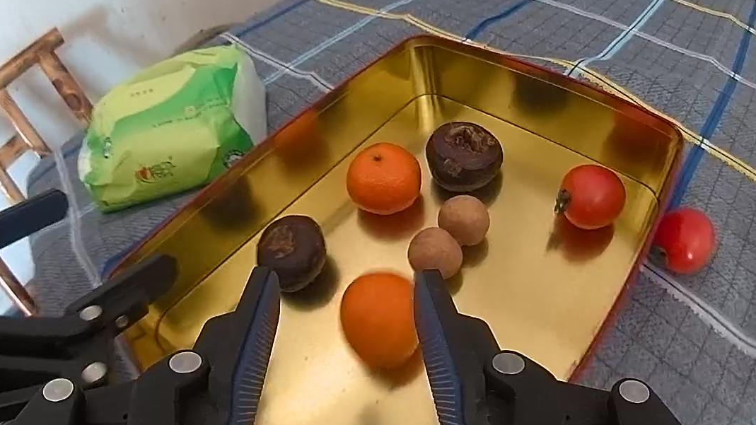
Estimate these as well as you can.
Q1. Toward which side of the frame must the round orange citrus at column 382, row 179 be moved to get to the red tomato at column 590, row 195? Say left or right.
A1. Right

Q2. Is the round orange citrus under 0.02 m across? Reply YES or NO.
A2. NO

